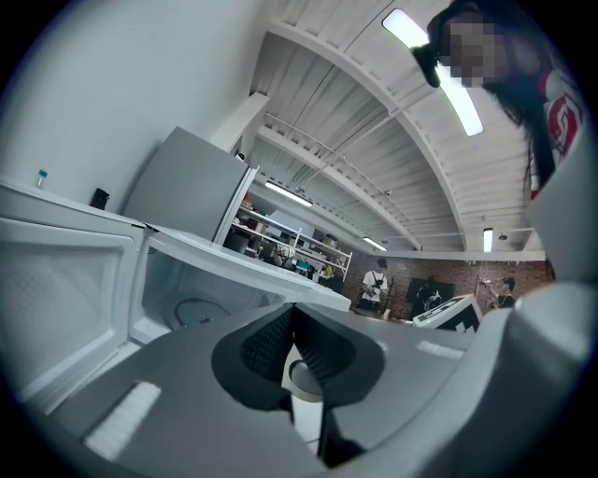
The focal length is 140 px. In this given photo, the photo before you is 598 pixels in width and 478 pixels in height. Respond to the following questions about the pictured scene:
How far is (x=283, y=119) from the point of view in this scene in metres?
1.627

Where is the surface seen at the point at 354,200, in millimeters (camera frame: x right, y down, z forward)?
(1229, -809, 2880)

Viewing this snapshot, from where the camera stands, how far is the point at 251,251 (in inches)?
110.93

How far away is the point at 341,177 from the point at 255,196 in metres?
2.282

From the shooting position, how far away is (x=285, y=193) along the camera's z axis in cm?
280.8

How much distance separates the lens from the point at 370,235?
3.814 m

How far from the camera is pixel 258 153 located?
249.1cm

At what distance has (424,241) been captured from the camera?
313.3 cm

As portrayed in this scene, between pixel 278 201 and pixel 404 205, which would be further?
pixel 278 201

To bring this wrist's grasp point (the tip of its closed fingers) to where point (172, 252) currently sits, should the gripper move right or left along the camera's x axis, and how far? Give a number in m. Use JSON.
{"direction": "left", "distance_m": 0.211}

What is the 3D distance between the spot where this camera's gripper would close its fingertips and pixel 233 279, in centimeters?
16.2

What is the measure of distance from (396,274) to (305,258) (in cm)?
268.7

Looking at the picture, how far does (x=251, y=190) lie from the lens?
3.437m

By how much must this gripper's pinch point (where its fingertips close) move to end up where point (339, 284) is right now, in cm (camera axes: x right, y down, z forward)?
(100.9, 108.9, 315.2)

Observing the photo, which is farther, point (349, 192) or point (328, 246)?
point (328, 246)

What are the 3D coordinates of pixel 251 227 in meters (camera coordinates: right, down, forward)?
(-1.122, -0.249, 3.341)

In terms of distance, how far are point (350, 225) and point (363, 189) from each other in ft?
4.901

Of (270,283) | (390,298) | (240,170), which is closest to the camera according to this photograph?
(270,283)

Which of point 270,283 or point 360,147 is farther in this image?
point 360,147

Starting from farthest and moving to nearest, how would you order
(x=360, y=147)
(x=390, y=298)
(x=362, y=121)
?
(x=390, y=298), (x=360, y=147), (x=362, y=121)

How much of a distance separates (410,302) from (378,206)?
256.7 centimetres

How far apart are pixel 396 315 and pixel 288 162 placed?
14.487 ft

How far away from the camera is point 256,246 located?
9.615 ft

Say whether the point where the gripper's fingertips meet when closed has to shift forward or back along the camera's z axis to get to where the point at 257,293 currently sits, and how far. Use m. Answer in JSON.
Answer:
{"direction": "forward", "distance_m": 0.297}

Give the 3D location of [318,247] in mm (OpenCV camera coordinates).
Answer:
(560, 287, 3843)

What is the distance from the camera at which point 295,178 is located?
2951mm

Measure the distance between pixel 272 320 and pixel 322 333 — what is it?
0.032 meters
